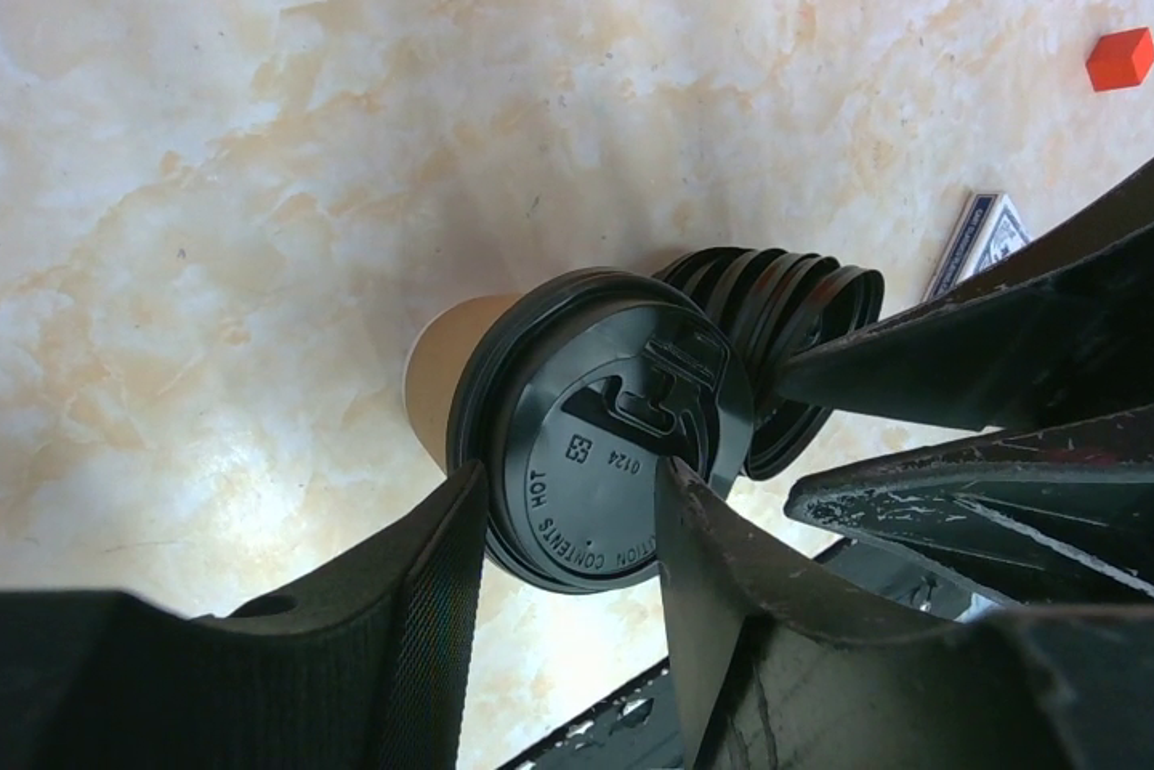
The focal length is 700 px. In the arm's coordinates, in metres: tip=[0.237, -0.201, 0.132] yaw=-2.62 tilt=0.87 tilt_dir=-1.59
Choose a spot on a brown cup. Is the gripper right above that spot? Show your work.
Brown cup: pixel (447, 340)
Spot straight below the gripper: (531, 456)
Error right in the picture ≈ 0.007 m, ignoring height (the point only appears left of the landing spot because of the viewpoint)
Error up in the picture ≈ 0.021 m
Picture right, in the arm's axes = (cos(yaw), sin(yaw)) = (cos(-2.62), sin(-2.62)) = (-0.867, -0.498)
Picture up, in the arm's axes = (-sin(yaw), cos(yaw)) = (0.498, -0.867)
Move = error right · picture right + error up · picture up = 0.007 · (-0.867, -0.498) + 0.021 · (0.498, -0.867) = (0.004, -0.022) m
New position = tip + move = (0.237, -0.201) + (0.004, -0.022) = (0.241, -0.223) m
Length of the move = √(0.004² + (-0.022)²) = 0.022 m
Lined up (within 0.02 m)? 0.022 ≥ 0.02, so no
